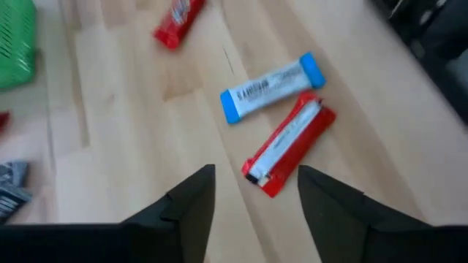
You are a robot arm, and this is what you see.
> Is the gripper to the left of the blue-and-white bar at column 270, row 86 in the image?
yes
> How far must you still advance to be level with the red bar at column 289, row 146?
8.0 centimeters.
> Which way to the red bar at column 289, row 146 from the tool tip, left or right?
Right, no doubt.
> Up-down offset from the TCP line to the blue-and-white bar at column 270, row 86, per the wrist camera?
Target offset 2.2 centimeters up.
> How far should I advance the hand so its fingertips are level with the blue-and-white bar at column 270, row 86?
Still 12.0 centimeters.
